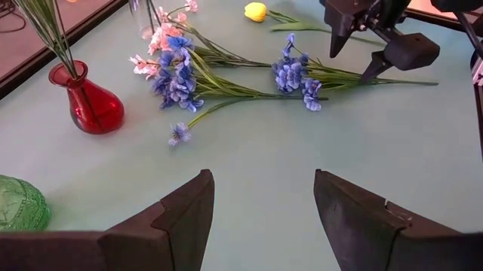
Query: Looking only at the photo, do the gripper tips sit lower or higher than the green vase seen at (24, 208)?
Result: In the photo, the gripper tips appear higher than the green vase seen at (24, 208).
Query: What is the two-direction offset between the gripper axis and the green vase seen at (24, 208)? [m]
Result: Go 0.239 meters left and 0.100 meters down.
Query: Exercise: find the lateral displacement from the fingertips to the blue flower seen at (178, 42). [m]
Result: Should be 0.102 meters left.
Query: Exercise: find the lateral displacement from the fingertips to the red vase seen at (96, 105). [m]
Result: Should be 0.212 meters left.
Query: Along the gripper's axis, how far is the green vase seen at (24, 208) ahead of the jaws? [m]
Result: 0.114 meters forward.
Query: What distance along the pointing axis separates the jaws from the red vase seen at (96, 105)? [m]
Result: That'd be 0.228 meters.
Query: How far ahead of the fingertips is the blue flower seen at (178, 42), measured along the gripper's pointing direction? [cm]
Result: That'd be 26.6 centimeters.
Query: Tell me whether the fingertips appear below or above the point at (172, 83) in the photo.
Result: The fingertips appear below the point at (172, 83) in the photo.
